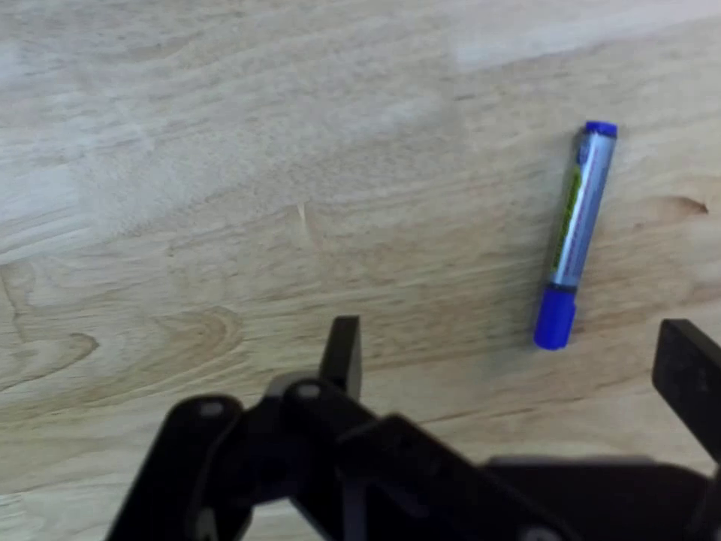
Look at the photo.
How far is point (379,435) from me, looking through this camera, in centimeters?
About 9.4 centimeters

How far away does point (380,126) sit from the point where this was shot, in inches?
About 12.1 inches

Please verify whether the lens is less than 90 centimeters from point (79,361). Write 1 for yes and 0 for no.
1

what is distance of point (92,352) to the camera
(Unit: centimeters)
About 36.5 centimeters

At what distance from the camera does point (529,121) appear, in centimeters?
About 29.5 centimeters

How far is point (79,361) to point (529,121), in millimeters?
About 312 millimeters

